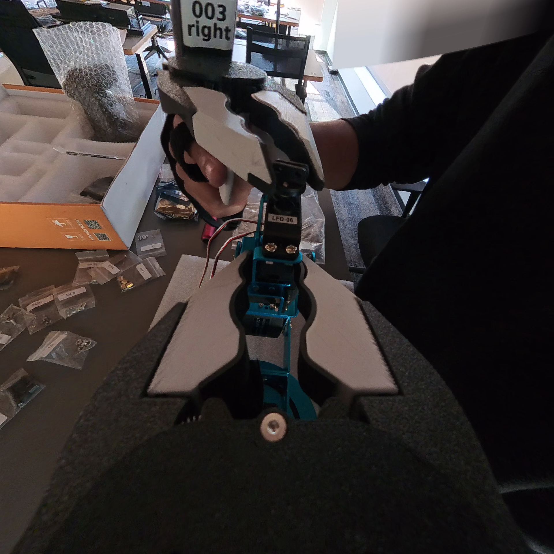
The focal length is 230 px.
Operator: Which lies at the greater depth: the blue metal bracket assembly at (270, 287) or the white foam sheet at (185, 279)?
1: the blue metal bracket assembly 2: the white foam sheet
Robot: 2
Operator: Which lies at the greater depth: the point at (44, 99) or the black servo at (280, 230)?
1: the point at (44, 99) 2: the black servo at (280, 230)
Robot: 1
Operator: Which lies at the greater depth: the point at (512, 250) or the point at (150, 284)?
1: the point at (150, 284) 2: the point at (512, 250)
Robot: 1
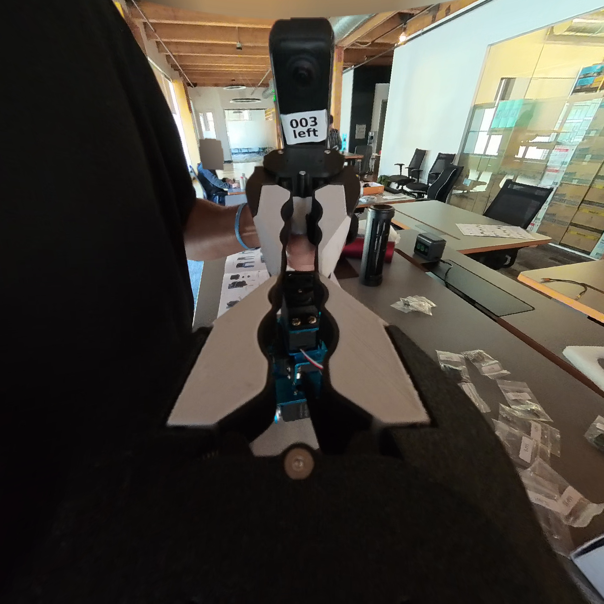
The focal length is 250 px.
Operator: Which lies at the greater depth: the point at (229, 517) or the matching tag at (304, 129)?
1: the matching tag at (304, 129) 2: the point at (229, 517)
Robot: 1
Operator: Which lies at the greater depth: the point at (472, 387) or the point at (580, 207)?
1: the point at (472, 387) 2: the point at (580, 207)
Robot: 2
Operator: Which lies at the greater depth: the point at (471, 319) or the point at (65, 326)?
1: the point at (65, 326) 2: the point at (471, 319)
Robot: 2
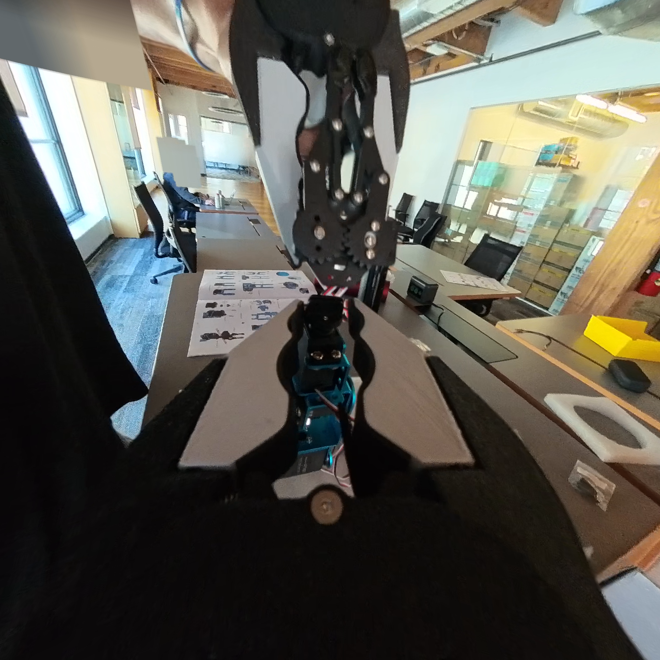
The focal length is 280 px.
Operator: Which lies at the greater depth: the printed sheet at (243, 303) or the black servo at (321, 321)?
1: the black servo 2: the printed sheet
Robot: 2
Operator: Which lies at the greater depth: the point at (86, 318) or the yellow tray at (621, 339)?
1: the point at (86, 318) 2: the yellow tray at (621, 339)
Robot: 2
Operator: Which lies at the greater depth: the point at (262, 532) or the point at (470, 230)?
1: the point at (262, 532) 2: the point at (470, 230)
Robot: 2
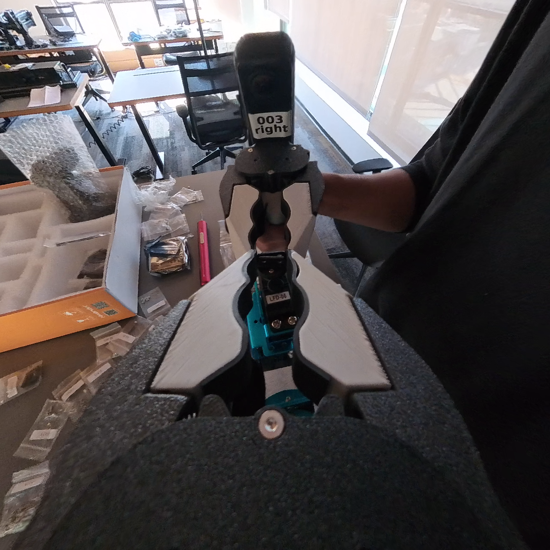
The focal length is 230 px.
Operator: Which lies at the greater depth: the foil pouch at (168, 260) or the point at (470, 334)?
1: the point at (470, 334) 2: the foil pouch at (168, 260)
Robot: 2
Operator: Which lies at the greater depth: the point at (379, 346) or the point at (42, 96)?
1: the point at (42, 96) 2: the point at (379, 346)
Robot: 1
Operator: Which lies at the greater depth: the orange cardboard box at (66, 312) or the point at (385, 12)?
1: the point at (385, 12) 2: the orange cardboard box at (66, 312)
Robot: 1
